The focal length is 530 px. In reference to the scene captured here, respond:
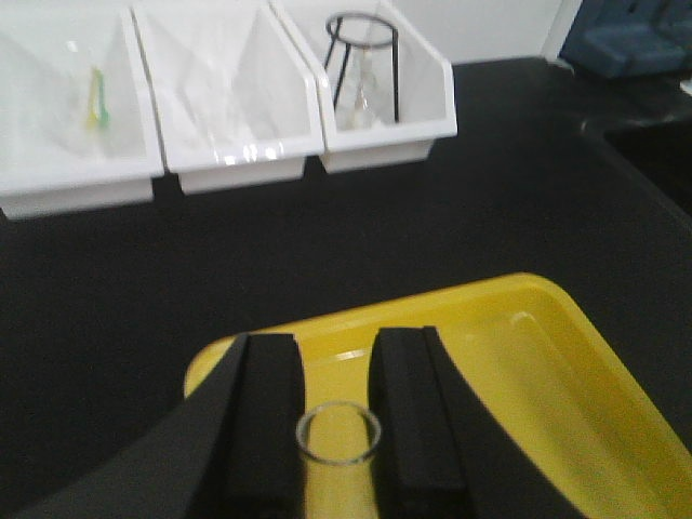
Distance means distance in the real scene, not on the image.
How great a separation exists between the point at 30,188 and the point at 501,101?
598 millimetres

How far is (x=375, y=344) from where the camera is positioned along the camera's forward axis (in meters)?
0.11

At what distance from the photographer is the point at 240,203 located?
0.56m

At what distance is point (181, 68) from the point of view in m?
0.66

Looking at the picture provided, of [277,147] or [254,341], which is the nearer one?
[254,341]

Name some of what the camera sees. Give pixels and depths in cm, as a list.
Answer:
- yellow tray (562,390): 44.5 cm

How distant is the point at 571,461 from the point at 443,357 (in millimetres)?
369

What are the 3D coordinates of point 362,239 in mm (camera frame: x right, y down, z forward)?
(27, 4, 539)

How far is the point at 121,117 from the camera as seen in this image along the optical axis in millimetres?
561

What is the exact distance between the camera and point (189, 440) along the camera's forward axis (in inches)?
3.05

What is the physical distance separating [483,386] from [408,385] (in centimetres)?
37.4

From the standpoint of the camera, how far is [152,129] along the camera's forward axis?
1.597 ft

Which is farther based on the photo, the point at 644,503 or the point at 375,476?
the point at 644,503

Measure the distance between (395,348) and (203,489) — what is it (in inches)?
1.87

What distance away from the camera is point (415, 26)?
75.7 cm

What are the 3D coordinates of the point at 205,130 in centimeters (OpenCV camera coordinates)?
(-15.2, -12.4, 62.5)

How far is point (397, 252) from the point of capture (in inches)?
20.88
